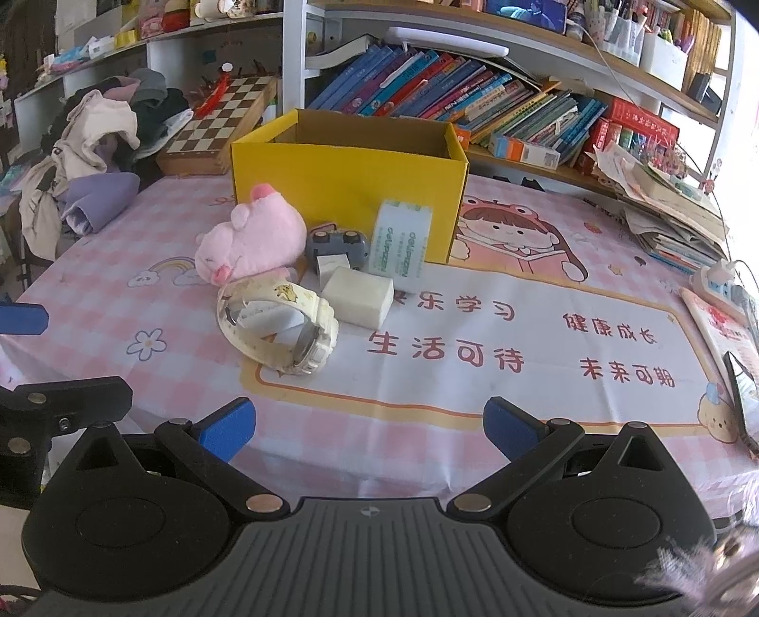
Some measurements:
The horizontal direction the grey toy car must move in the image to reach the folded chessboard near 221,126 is left.
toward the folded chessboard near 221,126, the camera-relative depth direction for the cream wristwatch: farther
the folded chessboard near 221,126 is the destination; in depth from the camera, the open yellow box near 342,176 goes farther
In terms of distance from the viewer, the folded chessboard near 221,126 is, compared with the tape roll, farther.
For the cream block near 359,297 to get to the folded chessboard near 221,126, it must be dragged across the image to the left.
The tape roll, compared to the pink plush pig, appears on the right side in the image.
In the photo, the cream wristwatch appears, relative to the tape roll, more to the left.
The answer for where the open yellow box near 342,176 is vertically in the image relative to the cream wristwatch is up.
